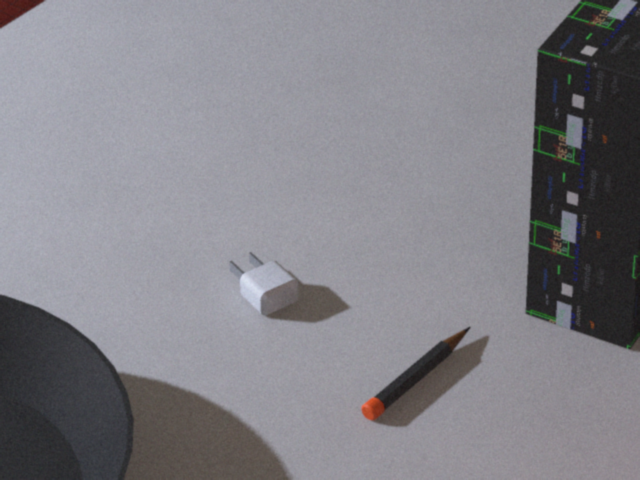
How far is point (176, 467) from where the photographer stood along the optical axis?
4.214 ft

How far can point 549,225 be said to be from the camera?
132.8 centimetres

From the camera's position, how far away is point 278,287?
136.9 centimetres

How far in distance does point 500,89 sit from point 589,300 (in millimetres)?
231

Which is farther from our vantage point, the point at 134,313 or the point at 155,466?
the point at 134,313

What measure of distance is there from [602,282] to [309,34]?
1.091 feet

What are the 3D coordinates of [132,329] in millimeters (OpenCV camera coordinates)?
(-100, 48, 1368)

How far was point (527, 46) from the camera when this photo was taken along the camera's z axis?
1.572 metres

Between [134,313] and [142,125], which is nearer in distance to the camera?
[134,313]

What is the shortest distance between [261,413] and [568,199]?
192 millimetres

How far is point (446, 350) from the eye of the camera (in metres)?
1.340

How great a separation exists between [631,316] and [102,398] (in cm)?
27.9

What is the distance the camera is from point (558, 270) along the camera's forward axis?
1.343 meters

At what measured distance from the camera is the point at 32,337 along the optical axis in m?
1.314

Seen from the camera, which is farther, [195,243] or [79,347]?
[195,243]

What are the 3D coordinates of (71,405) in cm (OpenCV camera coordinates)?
(-12.6, 8.4, 129.6)

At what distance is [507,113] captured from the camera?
151.8 centimetres

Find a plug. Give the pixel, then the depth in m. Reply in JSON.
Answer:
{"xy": [266, 285], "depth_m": 1.370}
